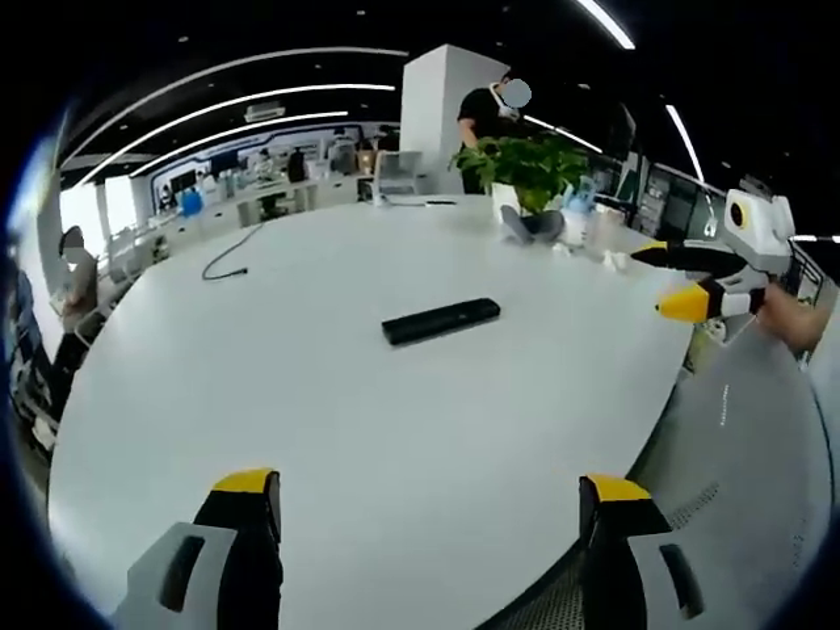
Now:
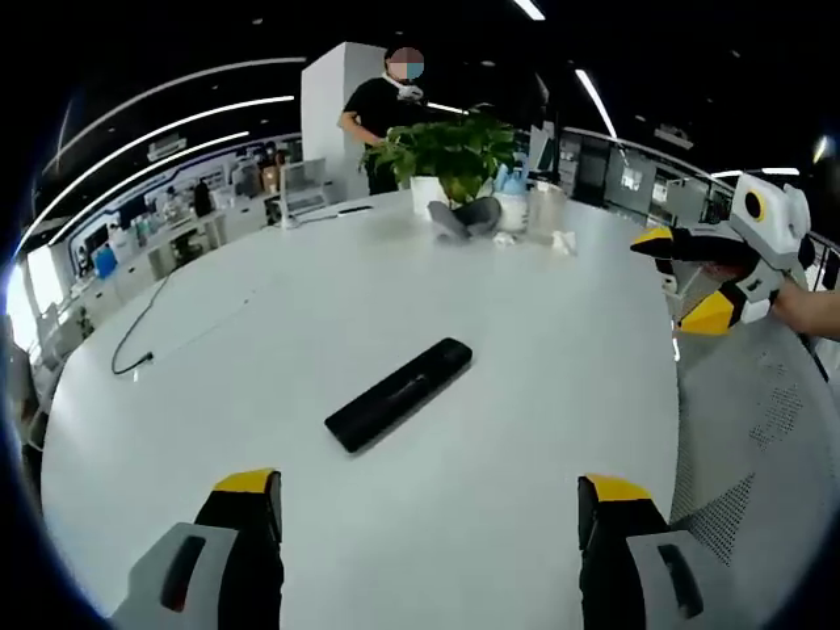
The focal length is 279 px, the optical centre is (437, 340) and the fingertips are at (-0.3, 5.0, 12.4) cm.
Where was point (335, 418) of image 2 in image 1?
[390, 322]
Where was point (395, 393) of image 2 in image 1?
[438, 319]
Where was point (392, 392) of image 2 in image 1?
[436, 318]
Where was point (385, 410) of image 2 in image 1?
[428, 327]
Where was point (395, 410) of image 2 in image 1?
[435, 329]
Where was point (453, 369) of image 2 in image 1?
[485, 317]
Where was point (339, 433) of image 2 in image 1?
[389, 332]
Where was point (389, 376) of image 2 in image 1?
[438, 308]
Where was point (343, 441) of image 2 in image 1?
[390, 338]
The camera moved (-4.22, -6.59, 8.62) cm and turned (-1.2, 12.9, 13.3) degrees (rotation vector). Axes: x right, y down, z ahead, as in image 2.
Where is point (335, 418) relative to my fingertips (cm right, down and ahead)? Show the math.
In image 1: (390, 322)
Lens distortion: small
Without the rotation = (390, 322) rotated by (1.2, -12.9, -13.3) degrees = (318, 334)
Disparity in y = 334 - 418 = -84 px
Pixels from centre = 334 - 340 = -6 px
Depth = (focal length * move down - pixels from centre * move ahead) / disparity = (279 * (-6.59) - (-6) * 8.62) / (-84) = (-1838.61 - (-51.72)) / (-84) = -1786.89 / (-84) = 21.3 cm
Right of the camera ~ -8.4 cm
Down from the camera ~ 6.4 cm
From the fingertips = (right, down, depth) - fingertips = (-8.4, 6.4, 21.3) - (-0.3, 5.0, 12.4) = (-8.1, 1.4, 8.9) cm
Between the fingers? no
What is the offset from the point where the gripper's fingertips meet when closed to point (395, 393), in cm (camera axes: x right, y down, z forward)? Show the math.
In image 1: (438, 319)
Lens distortion: small
Without the rotation = (438, 319) rotated by (1.2, -12.9, -13.3) degrees = (369, 320)
Disparity in y = 320 - 393 = -73 px
Pixels from centre = 320 - 340 = -20 px
Depth = (focal length * move down - pixels from centre * move ahead) / disparity = (279 * (-6.59) - (-20) * 8.62) / (-73) = (-1838.61 - (-172.4)) / (-73) = -1666.21 / (-73) = 22.8 cm
Right of the camera = (x - centre x) * depth / focal length = (395 - 437) * 22.8 / 279 = -3.4 cm
Down from the camera = (y - centre y) * depth / focal length = (393 - 340) * 22.8 / 279 = 4.3 cm
From the fingertips = (right, down, depth) - fingertips = (-3.4, 4.3, 22.8) - (-0.3, 5.0, 12.4) = (-3.1, -0.7, 10.4) cm
Between the fingers? no
